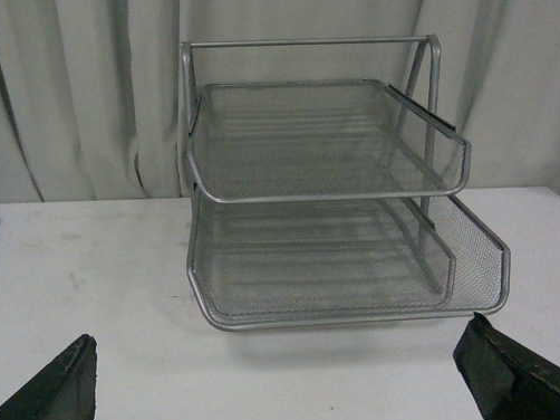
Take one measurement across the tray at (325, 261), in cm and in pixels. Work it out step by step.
True size ≈ 26.3 cm
Edges: (187, 260), (508, 267)
Apparent size = sqrt((508 - 187)^2 + (267 - 260)^2) = 321 px
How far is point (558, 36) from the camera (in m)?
0.591
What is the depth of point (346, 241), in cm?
61.3
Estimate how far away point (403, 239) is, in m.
0.589
